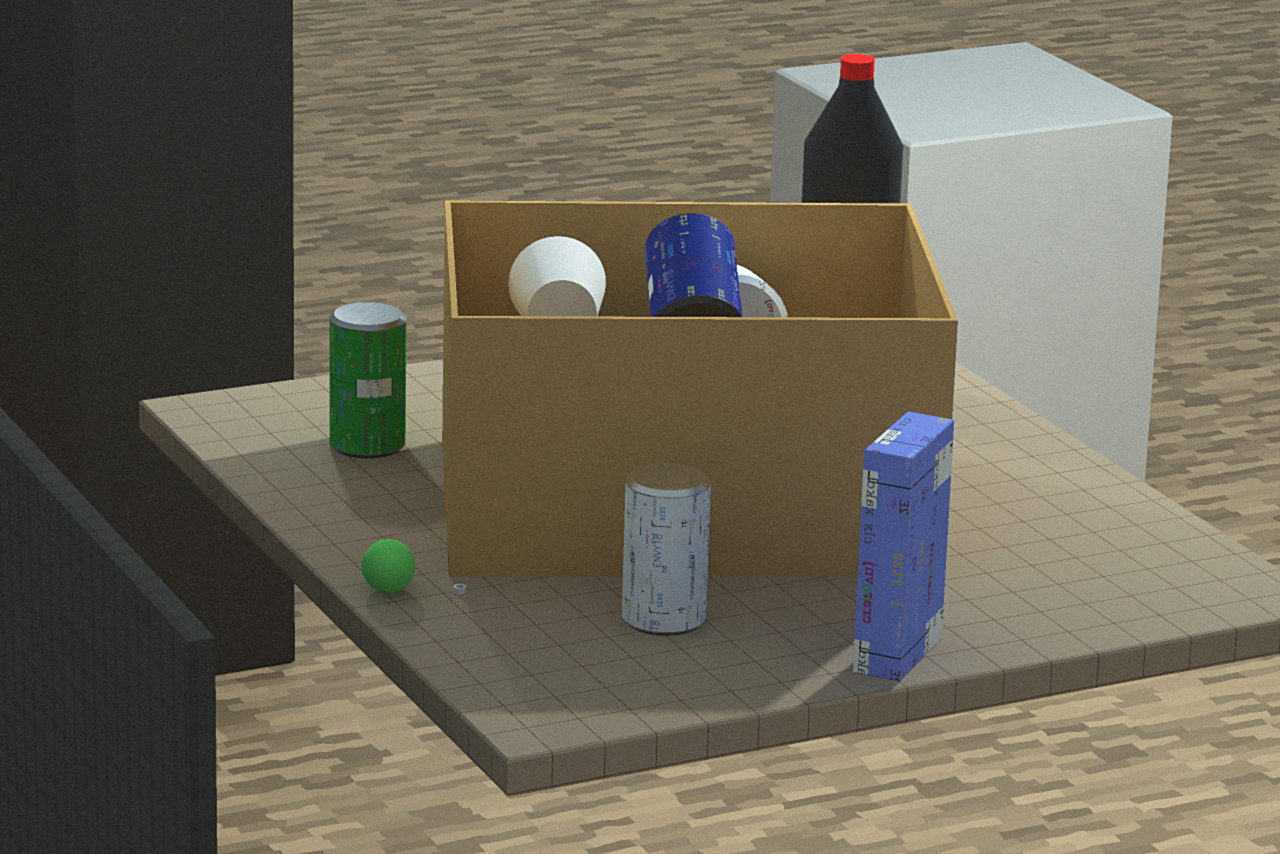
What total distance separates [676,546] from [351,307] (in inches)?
19.53

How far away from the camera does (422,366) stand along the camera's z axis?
12.472ft

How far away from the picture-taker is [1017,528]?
3.474 meters

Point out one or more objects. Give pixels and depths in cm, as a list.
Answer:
- cup [557, 279]: 341.9 cm

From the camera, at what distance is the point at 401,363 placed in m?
3.567

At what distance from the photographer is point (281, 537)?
3.413 meters

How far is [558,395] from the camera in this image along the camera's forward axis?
10.815 ft

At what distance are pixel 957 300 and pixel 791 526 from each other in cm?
198.7

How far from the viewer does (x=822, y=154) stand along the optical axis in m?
3.659

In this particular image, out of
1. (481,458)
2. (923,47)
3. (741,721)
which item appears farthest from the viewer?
(923,47)

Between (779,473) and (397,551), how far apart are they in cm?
31.2

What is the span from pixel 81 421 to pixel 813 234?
1473 millimetres

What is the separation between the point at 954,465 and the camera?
360.5 cm

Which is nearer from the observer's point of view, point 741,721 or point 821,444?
point 741,721

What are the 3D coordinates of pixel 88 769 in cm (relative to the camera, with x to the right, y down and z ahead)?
(-41.4, 25.7, 312.5)

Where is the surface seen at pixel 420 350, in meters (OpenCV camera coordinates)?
(-0.321, -0.112, 6.088)

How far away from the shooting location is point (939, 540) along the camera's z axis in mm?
3208

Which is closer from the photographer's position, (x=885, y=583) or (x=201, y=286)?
(x=885, y=583)
